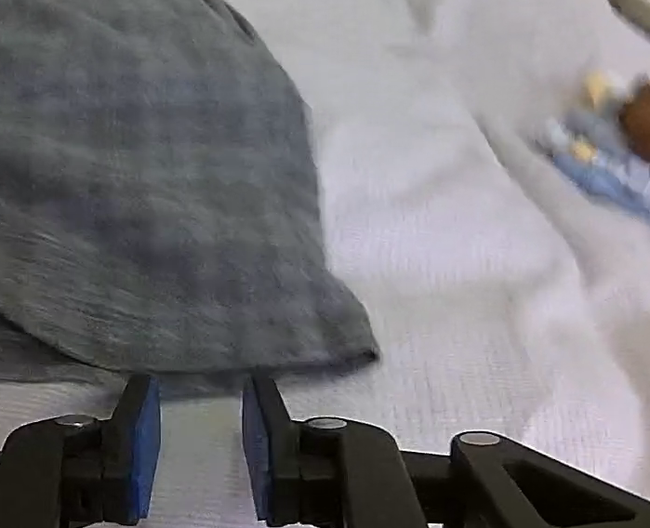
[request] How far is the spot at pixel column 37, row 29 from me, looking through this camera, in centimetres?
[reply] 22.3
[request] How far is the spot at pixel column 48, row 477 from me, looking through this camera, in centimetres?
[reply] 7.8
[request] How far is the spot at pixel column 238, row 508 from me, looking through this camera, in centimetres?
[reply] 13.2
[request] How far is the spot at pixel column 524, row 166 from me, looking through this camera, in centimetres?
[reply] 33.7
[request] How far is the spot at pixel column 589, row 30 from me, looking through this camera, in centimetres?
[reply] 51.1
